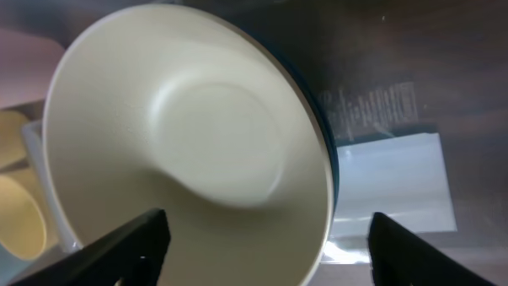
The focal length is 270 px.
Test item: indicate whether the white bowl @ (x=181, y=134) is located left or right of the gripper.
The side of the gripper that the white bowl @ (x=181, y=134) is on is the left.
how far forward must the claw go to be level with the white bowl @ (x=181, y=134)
To be level with the white bowl @ (x=181, y=134), the gripper must still advance 4.8 in.
